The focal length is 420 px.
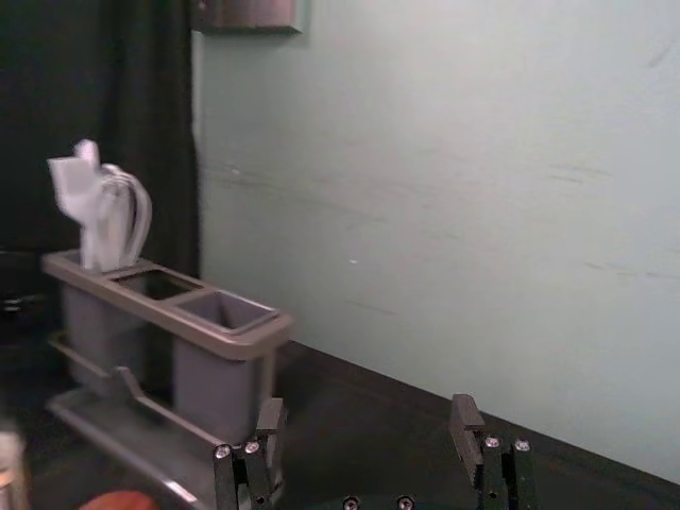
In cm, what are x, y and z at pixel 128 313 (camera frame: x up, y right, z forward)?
(-5.2, -18.8, 37.1)

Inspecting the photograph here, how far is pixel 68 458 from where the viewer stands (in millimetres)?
357

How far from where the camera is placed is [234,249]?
1038 mm

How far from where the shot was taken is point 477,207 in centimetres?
74.9

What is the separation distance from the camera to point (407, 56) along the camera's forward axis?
74.8cm

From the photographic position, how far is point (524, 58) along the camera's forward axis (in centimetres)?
66.3

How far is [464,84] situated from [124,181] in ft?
1.92

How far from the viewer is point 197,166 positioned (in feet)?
3.33

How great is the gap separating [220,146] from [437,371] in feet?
2.31

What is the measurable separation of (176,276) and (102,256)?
0.07 metres

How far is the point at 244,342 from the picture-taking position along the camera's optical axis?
0.870ft

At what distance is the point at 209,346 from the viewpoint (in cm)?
27.1

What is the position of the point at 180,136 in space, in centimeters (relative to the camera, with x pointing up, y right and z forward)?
(27.9, -37.2, 97.3)

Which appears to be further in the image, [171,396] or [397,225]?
[397,225]

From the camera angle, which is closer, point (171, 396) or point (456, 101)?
point (171, 396)

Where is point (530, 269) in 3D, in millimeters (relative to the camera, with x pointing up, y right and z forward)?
(-23, 334, 728)

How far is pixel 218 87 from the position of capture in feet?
3.13

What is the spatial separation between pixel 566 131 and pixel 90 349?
0.71 m

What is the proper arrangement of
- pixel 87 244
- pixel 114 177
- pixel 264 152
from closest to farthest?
pixel 114 177, pixel 87 244, pixel 264 152

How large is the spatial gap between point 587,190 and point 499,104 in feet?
0.65

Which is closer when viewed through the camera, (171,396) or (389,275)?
(171,396)

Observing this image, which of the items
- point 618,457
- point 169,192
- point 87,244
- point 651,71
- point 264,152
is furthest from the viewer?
point 169,192

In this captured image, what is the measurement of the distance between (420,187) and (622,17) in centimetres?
38.4
